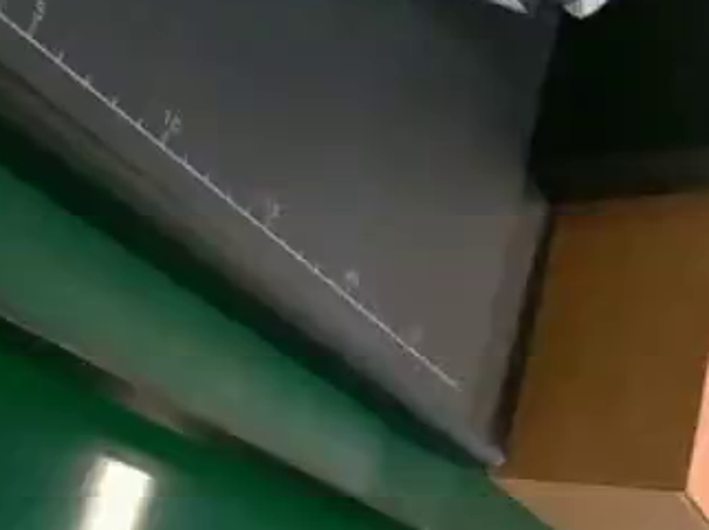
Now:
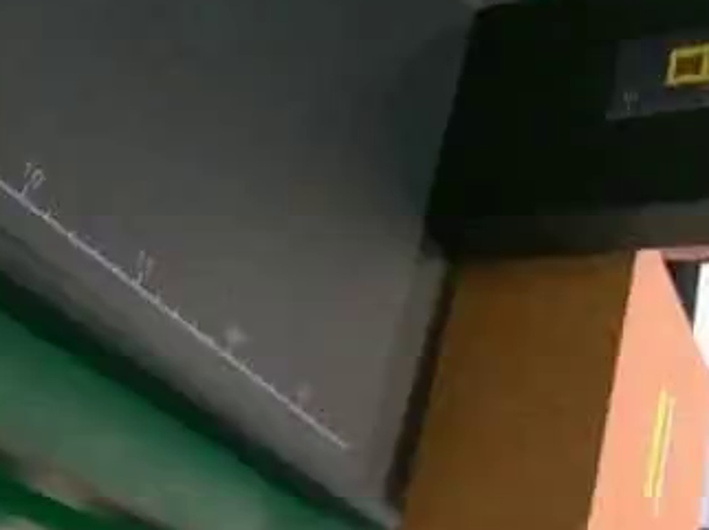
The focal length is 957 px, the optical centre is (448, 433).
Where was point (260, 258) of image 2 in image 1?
[373, 201]
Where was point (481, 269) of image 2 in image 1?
[581, 211]
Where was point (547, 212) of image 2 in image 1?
[650, 149]
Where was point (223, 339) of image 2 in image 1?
[342, 281]
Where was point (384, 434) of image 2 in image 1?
[487, 374]
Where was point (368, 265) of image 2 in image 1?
[473, 206]
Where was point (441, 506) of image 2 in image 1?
[544, 446]
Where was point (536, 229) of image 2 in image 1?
[638, 168]
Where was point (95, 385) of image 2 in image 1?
[221, 327]
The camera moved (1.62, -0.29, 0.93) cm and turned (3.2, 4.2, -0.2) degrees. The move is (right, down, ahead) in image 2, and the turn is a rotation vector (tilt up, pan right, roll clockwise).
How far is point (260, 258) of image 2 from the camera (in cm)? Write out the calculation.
Same point in image 1: (373, 201)
Lens distortion: small
Corrected for the turn = (373, 201) rotated by (-3.2, -4.2, 0.2) degrees = (304, 255)
Shift in x = 304 - 260 = 44 px
Pixels from centre = 304 - 448 = -144 px
Depth = (focal length * move right - pixels from centre * move ahead) / shift = (957 * 1.62 - (-144) * 0.93) / 44 = (1550.34 - (-133.92)) / 44 = 1684.26 / 44 = 38.3 cm
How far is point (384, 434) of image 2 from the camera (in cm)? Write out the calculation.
Same point in image 1: (487, 374)
Lens distortion: small
Corrected for the turn = (487, 374) rotated by (-3.2, -4.2, 0.2) degrees = (417, 428)
Shift in x = 417 - 384 = 33 px
Pixels from centre = 417 - 448 = -31 px
Depth = (focal length * move right - pixels from centre * move ahead) / shift = (957 * 1.62 - (-31) * 0.93) / 33 = (1550.34 - (-28.83)) / 33 = 1579.17 / 33 = 47.9 cm
